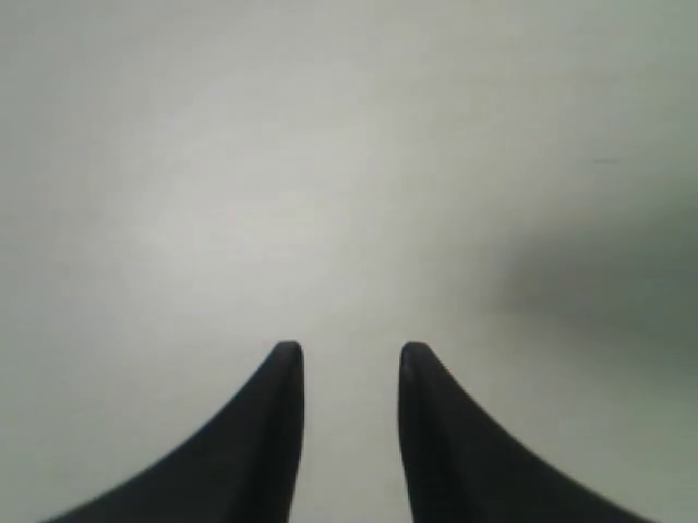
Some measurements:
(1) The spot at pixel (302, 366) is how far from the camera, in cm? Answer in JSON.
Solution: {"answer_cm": 11.0}
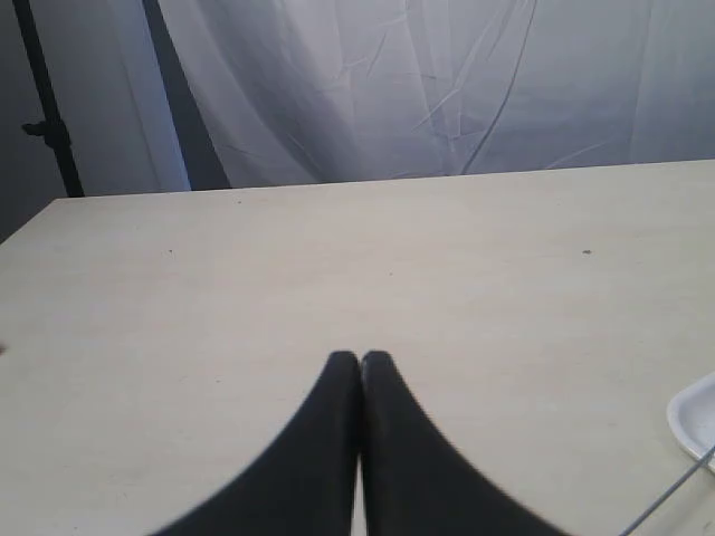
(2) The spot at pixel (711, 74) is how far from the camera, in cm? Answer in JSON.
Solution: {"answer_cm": 74.8}
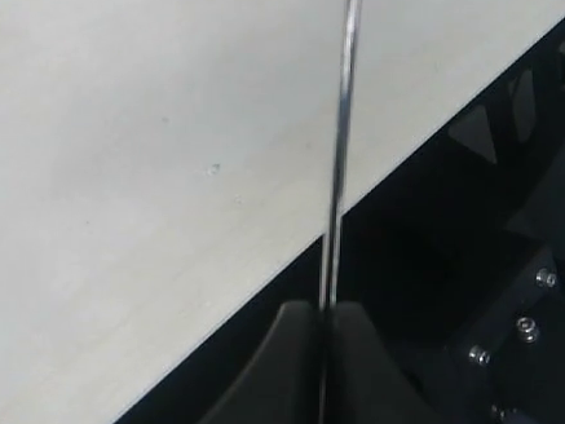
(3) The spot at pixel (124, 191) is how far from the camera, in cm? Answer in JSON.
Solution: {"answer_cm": 19.0}
